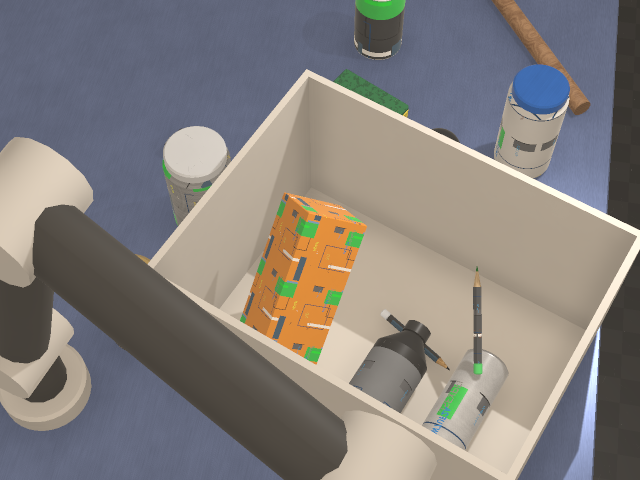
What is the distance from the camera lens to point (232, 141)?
4.439ft

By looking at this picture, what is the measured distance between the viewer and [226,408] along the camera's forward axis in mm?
705

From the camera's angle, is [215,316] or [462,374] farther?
[462,374]

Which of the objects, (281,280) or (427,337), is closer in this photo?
(281,280)

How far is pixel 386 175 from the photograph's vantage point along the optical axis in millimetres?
1191

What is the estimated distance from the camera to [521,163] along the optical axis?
4.213 feet

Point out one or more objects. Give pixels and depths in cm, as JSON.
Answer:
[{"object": "box", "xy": [303, 273], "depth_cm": 107.1}, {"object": "can", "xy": [466, 399], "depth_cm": 110.7}]

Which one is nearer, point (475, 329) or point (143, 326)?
point (143, 326)

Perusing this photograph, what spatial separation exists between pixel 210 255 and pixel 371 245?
9.25 inches

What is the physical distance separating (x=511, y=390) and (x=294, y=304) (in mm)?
279

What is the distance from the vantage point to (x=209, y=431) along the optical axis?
3.771 ft

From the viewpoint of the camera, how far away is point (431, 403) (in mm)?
1161

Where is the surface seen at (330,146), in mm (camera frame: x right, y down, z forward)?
(12, -110, 1211)

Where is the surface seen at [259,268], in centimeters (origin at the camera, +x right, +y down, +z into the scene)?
(-6.6, 3.1, 112.0)

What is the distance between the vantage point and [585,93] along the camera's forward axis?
1391 millimetres

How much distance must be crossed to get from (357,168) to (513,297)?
24.1 cm

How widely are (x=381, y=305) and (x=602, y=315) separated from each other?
0.316 m

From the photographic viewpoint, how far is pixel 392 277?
4.083ft
